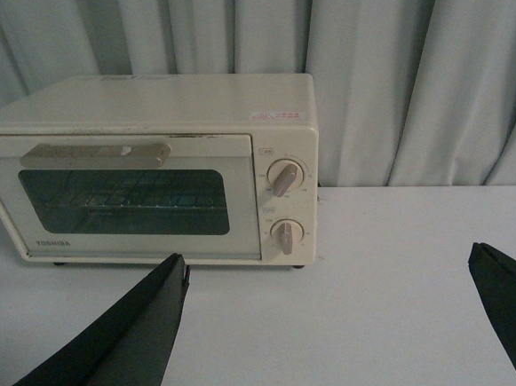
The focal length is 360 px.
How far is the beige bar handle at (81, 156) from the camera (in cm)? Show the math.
Physical span ≈ 13.6 cm
Endpoints: (23, 156), (167, 156)
Span in the image = 167 − 23 = 144 px
Distance = focal length × physical span / span in the image = 360 × 13.6 / 144 = 34.0 cm
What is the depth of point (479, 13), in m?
0.45
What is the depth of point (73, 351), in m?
0.07
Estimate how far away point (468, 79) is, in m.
0.50
